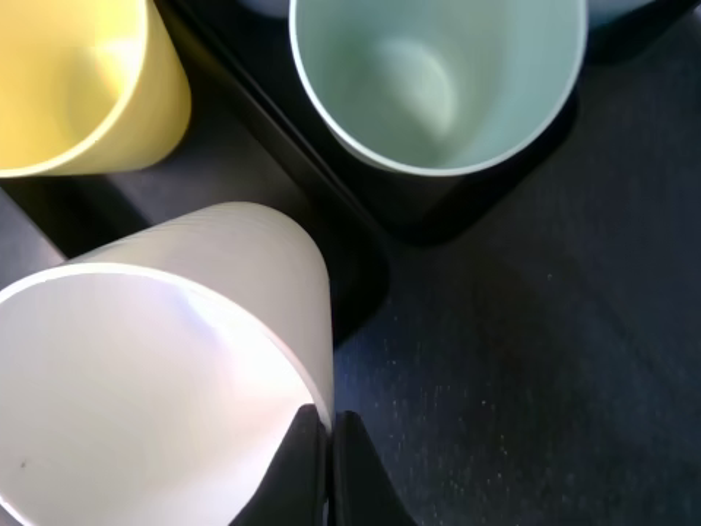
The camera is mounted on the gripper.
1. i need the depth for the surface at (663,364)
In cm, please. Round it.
Looks like 22 cm.
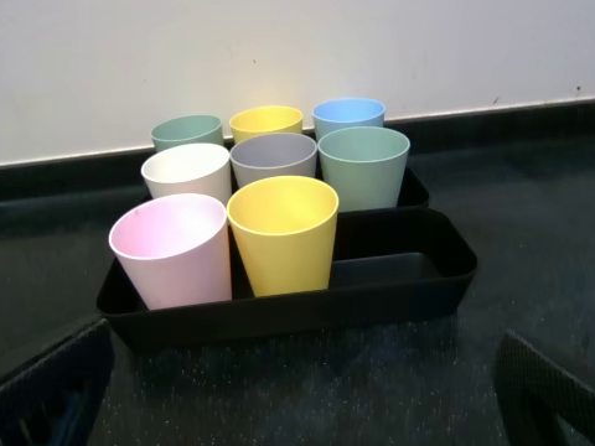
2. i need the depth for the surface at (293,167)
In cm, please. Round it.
Looks like 32 cm.
